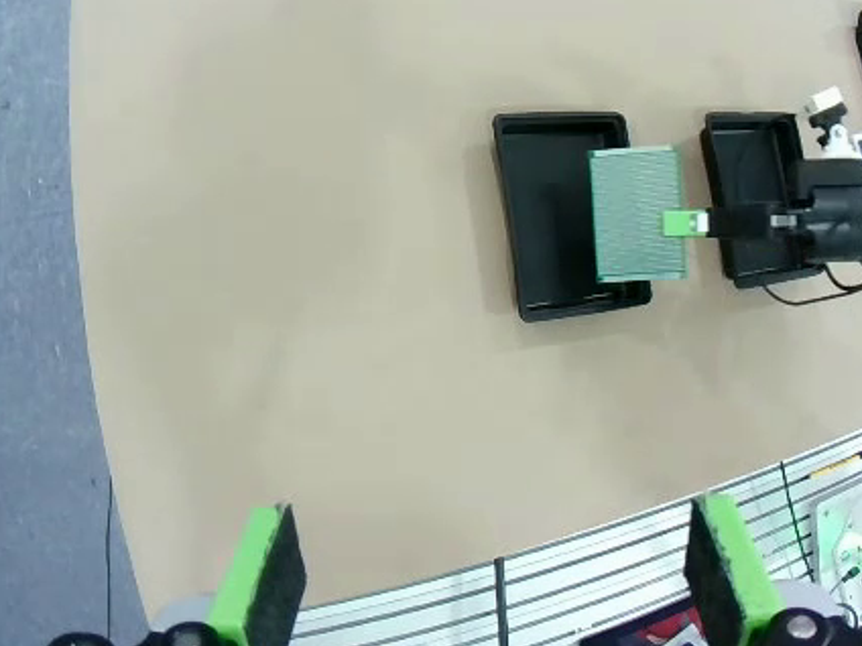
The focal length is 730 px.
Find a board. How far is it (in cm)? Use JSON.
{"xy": [637, 214], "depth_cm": 63.7}
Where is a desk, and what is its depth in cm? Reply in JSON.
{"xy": [291, 202], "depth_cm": 59.8}
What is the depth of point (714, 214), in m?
0.592
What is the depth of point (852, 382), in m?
0.831
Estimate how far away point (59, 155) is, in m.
1.268
